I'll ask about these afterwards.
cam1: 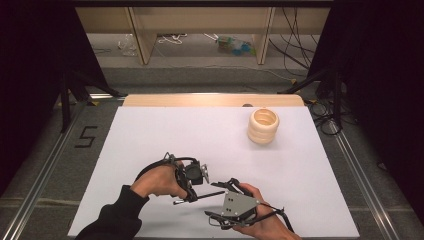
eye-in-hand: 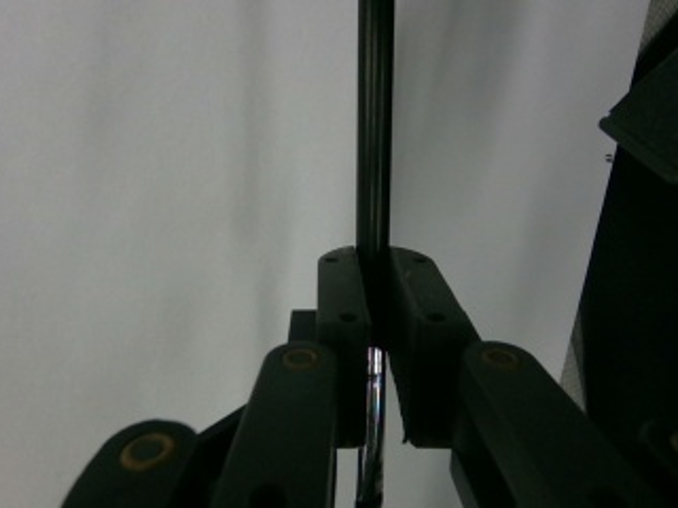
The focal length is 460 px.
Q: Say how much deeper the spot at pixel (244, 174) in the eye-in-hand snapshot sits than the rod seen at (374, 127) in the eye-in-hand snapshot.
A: The spot at pixel (244, 174) in the eye-in-hand snapshot is 2.6 inches farther back.
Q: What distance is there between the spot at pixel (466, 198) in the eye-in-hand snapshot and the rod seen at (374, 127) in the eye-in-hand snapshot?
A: I get 3.4 inches.
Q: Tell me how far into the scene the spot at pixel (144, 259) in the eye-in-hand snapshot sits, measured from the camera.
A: Depth: 5.8 inches.
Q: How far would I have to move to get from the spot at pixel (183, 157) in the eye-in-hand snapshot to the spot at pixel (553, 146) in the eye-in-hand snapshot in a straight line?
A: It comes to 5.0 inches.
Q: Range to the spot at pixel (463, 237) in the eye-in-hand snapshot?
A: The depth is 6.4 inches.
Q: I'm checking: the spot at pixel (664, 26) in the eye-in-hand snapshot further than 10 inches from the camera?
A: no
